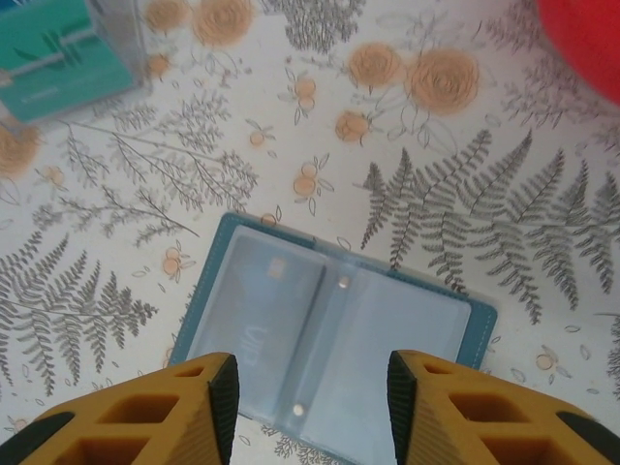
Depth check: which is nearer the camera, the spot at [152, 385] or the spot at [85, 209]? The spot at [152, 385]
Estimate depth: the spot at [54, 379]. 23.9 cm
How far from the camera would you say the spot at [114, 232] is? 24.4 cm
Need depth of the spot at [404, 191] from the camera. 21.4 cm
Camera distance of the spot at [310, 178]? 22.5 cm
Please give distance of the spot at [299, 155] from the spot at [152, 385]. 17.3 cm
